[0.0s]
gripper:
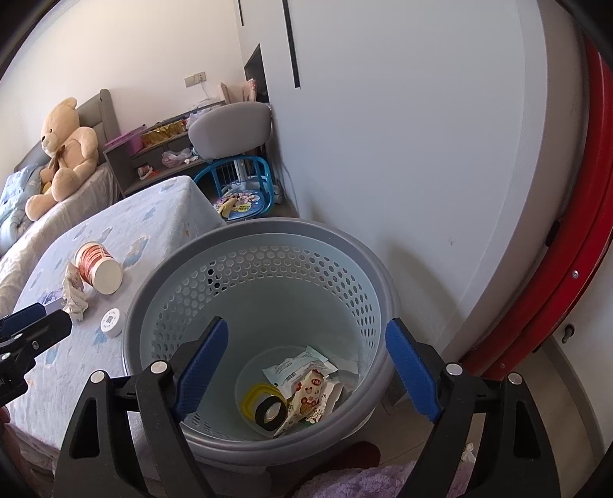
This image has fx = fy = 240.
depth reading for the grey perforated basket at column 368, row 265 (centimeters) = 22.0
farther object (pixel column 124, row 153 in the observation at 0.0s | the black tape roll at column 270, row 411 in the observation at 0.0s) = pixel column 124, row 153 in the observation at 0.0s
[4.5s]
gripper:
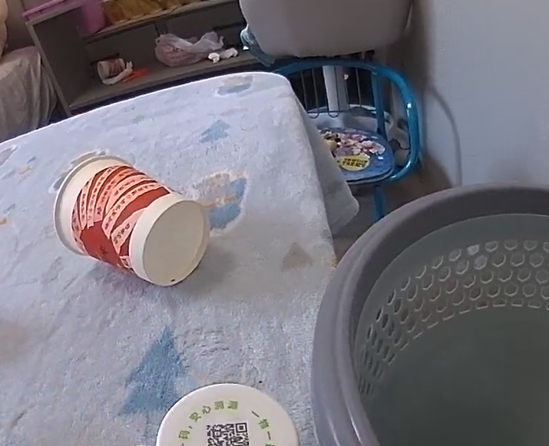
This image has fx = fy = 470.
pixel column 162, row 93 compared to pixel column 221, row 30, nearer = pixel column 162, row 93
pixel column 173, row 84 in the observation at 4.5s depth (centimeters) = 137.6
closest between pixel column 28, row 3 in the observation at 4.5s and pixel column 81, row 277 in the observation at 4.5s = pixel column 81, row 277 in the observation at 4.5s
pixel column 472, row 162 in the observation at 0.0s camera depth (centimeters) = 14.6
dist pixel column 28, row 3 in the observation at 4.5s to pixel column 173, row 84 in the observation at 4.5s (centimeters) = 86.6
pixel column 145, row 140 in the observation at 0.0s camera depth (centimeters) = 139.5
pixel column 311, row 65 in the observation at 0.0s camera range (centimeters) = 37.0
